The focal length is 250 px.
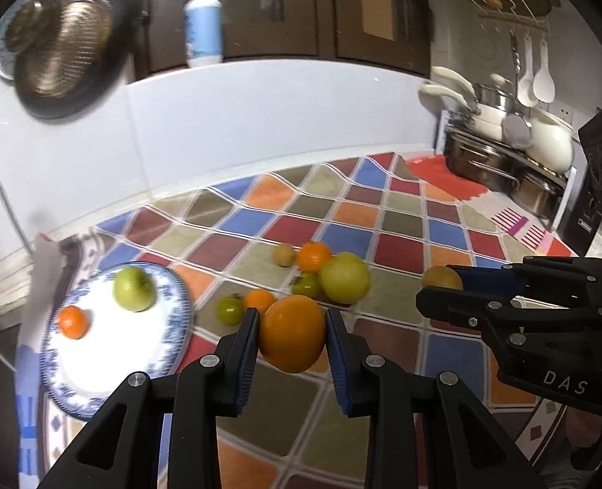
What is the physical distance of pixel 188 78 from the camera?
11.56 inches

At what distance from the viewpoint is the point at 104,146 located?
0.916 ft

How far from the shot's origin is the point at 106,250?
1.071 ft

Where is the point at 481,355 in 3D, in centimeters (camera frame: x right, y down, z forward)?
(18.2, 10.9, 18.2)

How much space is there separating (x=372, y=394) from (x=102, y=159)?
44.8cm

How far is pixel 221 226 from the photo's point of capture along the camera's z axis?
369mm

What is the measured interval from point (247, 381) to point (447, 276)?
4.86 inches

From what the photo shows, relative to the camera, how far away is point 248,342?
3.53 inches

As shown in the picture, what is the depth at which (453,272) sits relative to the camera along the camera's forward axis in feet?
0.433

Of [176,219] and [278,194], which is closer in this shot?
[176,219]

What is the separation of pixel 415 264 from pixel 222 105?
1.230 feet

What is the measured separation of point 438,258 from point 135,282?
372 mm

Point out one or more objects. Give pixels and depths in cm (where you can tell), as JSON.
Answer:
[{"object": "blue-and-white plate", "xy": [93, 365], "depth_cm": 16.5}, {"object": "small tan fruit", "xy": [285, 255], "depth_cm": 28.3}, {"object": "rack", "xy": [509, 155]}, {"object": "green apple", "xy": [134, 289], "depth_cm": 21.2}, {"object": "big yellow-green fruit", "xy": [345, 278], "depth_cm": 22.3}, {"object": "small orange", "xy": [73, 321]}]

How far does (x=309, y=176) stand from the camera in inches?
17.73

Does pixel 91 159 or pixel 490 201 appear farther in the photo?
pixel 490 201

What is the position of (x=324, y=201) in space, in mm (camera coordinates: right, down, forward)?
(41, -74, 427)

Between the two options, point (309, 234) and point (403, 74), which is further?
point (403, 74)

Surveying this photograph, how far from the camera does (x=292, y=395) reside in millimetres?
171
